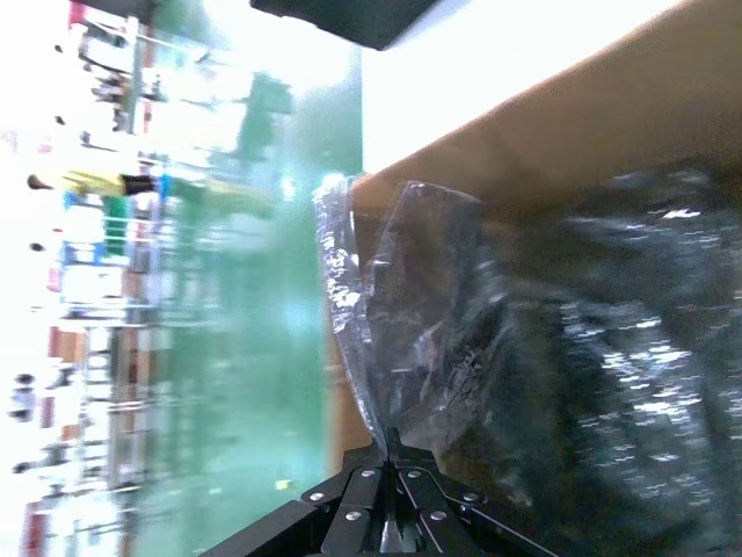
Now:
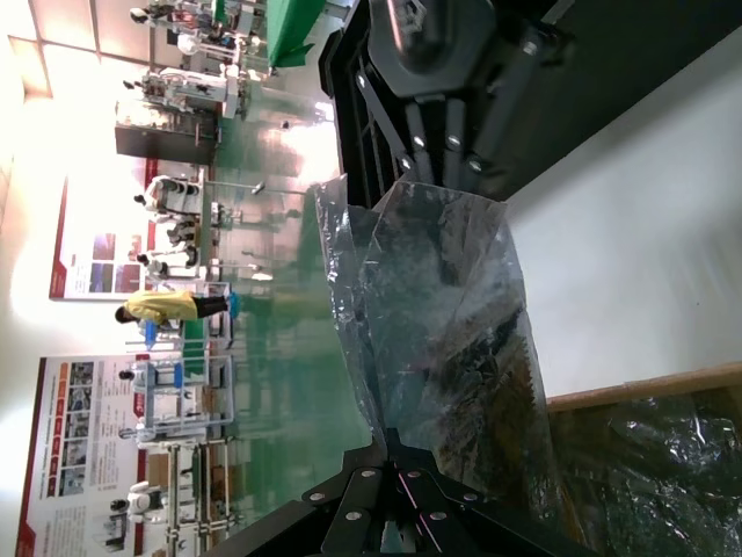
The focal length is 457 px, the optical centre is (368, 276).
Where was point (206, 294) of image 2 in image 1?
[136, 172]
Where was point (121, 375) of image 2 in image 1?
[32, 247]
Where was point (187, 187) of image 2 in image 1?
[115, 38]
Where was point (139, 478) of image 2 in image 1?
[49, 354]
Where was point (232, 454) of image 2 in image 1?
[151, 340]
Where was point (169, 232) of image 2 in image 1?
[93, 91]
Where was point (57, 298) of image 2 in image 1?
out of view
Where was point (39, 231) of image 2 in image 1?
out of view
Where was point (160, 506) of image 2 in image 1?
[68, 383]
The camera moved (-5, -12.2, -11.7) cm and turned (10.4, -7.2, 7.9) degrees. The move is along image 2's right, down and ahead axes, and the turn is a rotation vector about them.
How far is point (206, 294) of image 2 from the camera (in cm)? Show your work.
Same point in image 1: (136, 172)
Lens distortion: small
Without the rotation = (136, 172) rotated by (-10.4, 7.2, -7.9) degrees = (202, 286)
Disparity in y = 286 - 294 = -8 px, too small to triangulate
Depth: about 628.3 cm
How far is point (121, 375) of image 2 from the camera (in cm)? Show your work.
Same point in image 1: (32, 247)
Lens distortion: small
Without the rotation = (32, 247) rotated by (-10.4, 7.2, -7.9) degrees = (114, 369)
Disparity in x = 114 - 121 = -7 px, too small to triangulate
Depth: about 617.2 cm
